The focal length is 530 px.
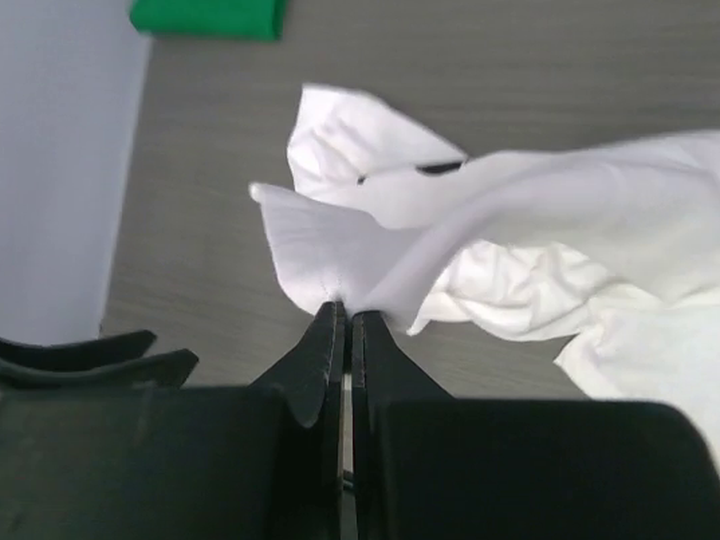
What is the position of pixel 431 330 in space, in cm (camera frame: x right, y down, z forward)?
(7.0, 5.9, 51.6)

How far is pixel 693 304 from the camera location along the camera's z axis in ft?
1.382

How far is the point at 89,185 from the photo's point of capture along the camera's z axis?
0.724 meters

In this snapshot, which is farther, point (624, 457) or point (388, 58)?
point (388, 58)

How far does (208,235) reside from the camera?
0.639 m

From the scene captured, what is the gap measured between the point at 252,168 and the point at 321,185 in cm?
9.8

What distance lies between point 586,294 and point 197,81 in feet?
1.712

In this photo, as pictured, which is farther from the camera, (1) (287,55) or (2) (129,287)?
(2) (129,287)

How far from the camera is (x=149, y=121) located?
69.3 centimetres

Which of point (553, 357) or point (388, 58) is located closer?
point (553, 357)

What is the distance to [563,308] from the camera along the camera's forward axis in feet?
1.518

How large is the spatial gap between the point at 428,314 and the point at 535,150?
0.601 feet

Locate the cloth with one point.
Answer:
[573, 228]

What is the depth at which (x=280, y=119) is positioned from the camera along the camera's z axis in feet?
1.969

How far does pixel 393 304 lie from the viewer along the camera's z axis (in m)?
0.160

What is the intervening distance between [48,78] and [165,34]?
156 mm

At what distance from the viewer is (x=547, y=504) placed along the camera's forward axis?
0.102 ft

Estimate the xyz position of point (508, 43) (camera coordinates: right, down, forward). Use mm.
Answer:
(142, -216, 492)
